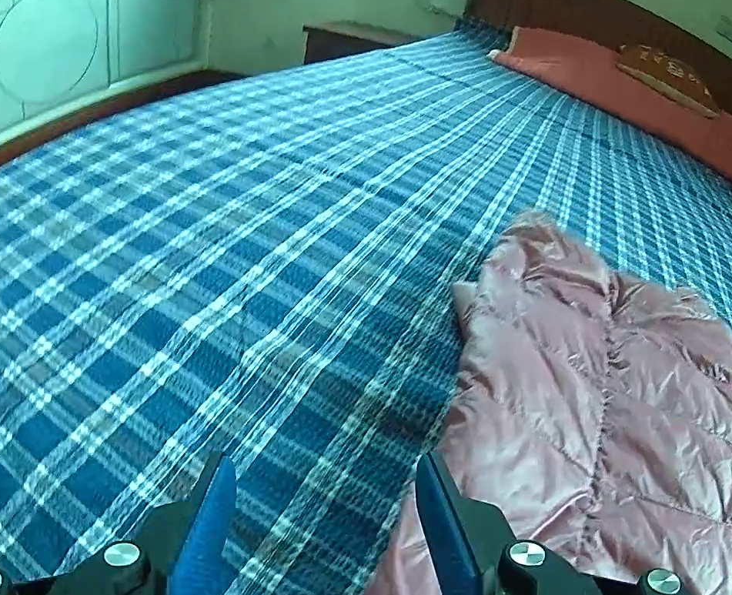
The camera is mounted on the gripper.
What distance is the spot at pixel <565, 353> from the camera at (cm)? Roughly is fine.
23 centimetres, roughly.
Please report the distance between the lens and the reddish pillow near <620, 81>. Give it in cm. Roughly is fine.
I'd estimate 115 centimetres.
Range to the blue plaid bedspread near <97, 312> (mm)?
Its depth is about 241 millimetres.
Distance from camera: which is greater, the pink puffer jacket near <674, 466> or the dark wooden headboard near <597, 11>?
It's the dark wooden headboard.
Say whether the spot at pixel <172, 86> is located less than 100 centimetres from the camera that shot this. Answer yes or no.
no
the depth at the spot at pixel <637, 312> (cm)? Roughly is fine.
Looks like 30 centimetres.
